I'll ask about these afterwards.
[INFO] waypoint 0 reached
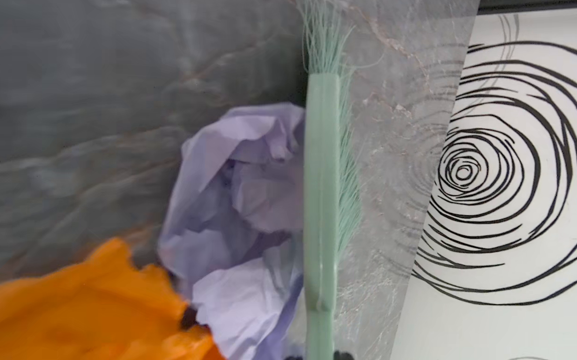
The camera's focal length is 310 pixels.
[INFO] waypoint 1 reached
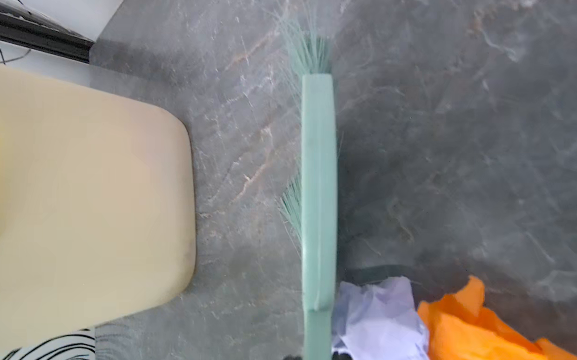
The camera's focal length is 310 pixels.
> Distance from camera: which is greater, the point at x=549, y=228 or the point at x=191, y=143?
the point at x=191, y=143
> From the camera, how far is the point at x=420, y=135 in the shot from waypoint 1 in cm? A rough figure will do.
roughly 15 cm
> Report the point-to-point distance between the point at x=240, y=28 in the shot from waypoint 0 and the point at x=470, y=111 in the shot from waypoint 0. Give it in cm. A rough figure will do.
roughly 38 cm
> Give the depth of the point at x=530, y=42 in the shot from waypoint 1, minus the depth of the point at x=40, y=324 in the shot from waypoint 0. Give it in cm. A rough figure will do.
3 cm
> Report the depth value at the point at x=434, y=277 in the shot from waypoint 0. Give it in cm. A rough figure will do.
roughly 39 cm
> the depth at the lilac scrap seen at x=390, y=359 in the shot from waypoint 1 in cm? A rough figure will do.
roughly 12 cm
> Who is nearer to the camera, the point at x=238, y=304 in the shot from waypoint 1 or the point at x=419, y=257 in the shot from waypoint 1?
the point at x=419, y=257 in the shot from waypoint 1
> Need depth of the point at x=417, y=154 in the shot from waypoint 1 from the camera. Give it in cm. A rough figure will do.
roughly 15 cm
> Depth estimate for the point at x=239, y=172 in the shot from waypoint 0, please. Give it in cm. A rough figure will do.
roughly 13 cm
